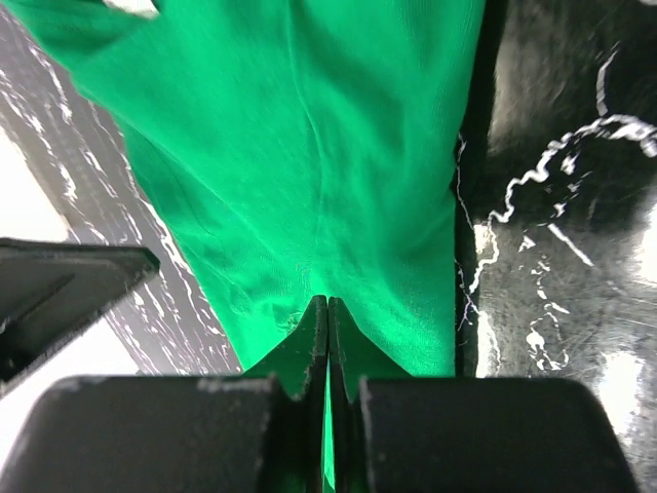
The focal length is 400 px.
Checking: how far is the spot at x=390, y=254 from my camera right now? Approx. 14.3 cm
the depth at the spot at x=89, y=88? Approx. 17.2 cm
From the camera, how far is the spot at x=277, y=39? Approx. 12.7 cm
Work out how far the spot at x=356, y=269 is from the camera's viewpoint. Approx. 15.7 cm
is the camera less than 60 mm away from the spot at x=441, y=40 No
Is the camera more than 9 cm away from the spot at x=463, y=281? Yes
